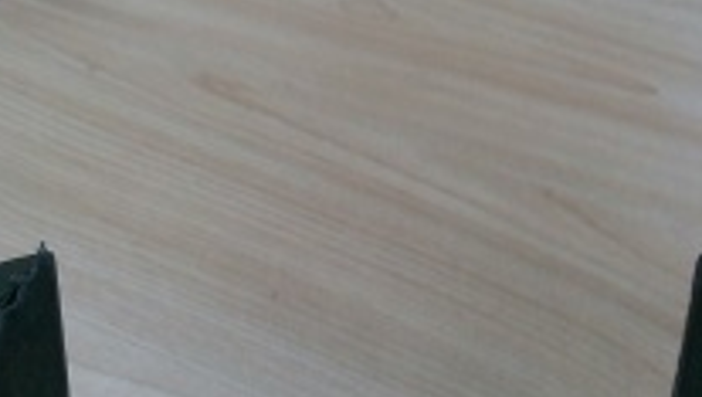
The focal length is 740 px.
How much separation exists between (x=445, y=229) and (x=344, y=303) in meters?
0.04

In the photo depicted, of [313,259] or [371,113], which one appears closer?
[313,259]

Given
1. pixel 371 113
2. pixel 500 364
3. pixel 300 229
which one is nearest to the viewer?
pixel 500 364

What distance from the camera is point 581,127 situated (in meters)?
0.25

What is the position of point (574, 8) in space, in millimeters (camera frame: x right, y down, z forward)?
(82, -70, 282)

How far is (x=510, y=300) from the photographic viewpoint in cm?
20.6

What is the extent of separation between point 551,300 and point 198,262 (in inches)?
3.90

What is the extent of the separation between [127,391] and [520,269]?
0.11m

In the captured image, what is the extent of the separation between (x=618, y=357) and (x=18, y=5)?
0.23 meters

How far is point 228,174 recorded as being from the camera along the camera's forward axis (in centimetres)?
22.5

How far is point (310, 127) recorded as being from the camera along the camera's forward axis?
23.8 cm

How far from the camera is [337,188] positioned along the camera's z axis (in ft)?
0.74

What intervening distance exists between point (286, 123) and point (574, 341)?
0.11 metres

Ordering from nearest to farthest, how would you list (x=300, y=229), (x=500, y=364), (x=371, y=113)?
1. (x=500, y=364)
2. (x=300, y=229)
3. (x=371, y=113)

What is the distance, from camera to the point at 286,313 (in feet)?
0.65

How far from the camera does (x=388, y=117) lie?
0.798ft

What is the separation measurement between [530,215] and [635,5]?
111 millimetres

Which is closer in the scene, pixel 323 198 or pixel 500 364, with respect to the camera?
pixel 500 364

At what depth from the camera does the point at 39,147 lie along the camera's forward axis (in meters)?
0.23

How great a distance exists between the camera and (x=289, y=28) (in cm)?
26.4

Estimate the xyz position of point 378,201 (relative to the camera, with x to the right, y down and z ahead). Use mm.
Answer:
(8, 1, 223)

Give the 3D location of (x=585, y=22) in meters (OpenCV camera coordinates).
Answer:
(0.085, -0.064, 0.277)

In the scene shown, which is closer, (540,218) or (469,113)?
(540,218)
